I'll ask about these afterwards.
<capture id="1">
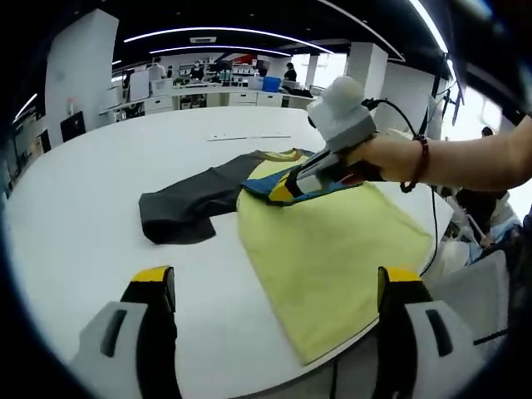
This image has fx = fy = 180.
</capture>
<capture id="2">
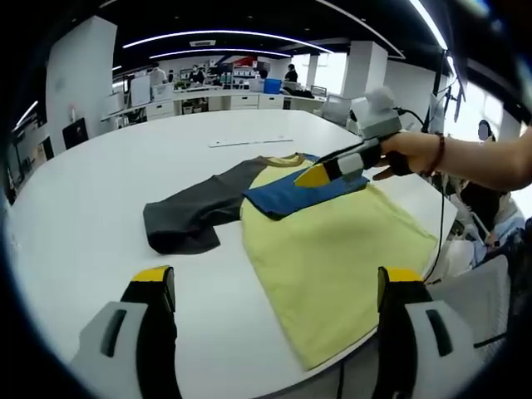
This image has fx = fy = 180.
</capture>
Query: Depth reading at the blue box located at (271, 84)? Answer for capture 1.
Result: 2.333 m
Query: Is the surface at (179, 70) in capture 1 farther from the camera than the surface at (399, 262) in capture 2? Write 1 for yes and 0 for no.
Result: 1
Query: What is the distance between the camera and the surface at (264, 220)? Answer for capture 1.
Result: 0.268 m
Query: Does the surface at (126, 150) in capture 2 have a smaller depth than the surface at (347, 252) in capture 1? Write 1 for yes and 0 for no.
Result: 0
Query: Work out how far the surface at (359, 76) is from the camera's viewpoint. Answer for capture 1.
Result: 3.257 m
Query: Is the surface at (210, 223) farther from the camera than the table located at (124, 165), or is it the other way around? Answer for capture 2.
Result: the table located at (124, 165)
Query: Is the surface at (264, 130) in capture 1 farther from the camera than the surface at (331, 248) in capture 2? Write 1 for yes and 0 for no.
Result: 1
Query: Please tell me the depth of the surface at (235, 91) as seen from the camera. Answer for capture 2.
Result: 2.561 m
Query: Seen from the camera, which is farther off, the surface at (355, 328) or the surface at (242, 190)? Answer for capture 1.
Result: the surface at (242, 190)
